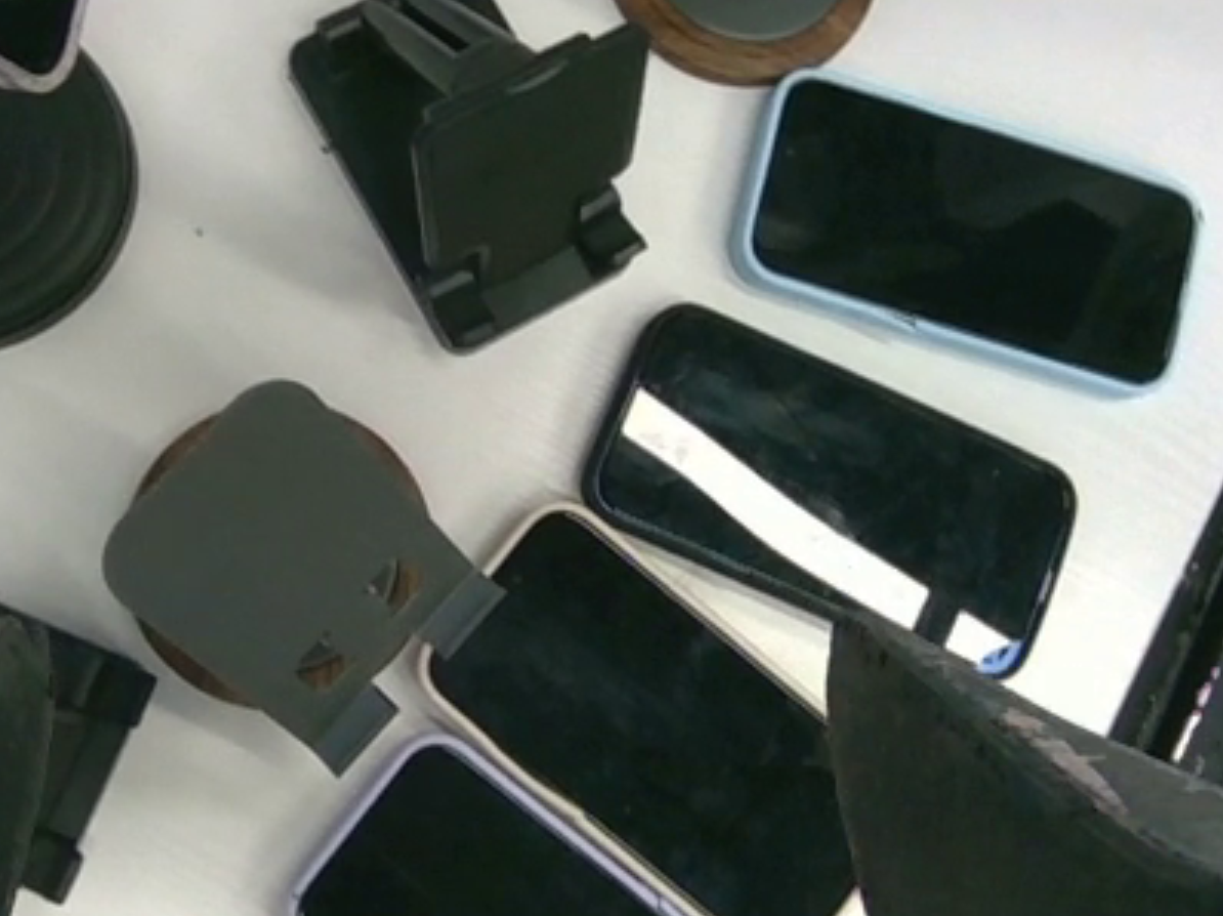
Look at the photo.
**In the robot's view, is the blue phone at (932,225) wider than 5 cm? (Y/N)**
Y

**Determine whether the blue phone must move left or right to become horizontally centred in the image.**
left

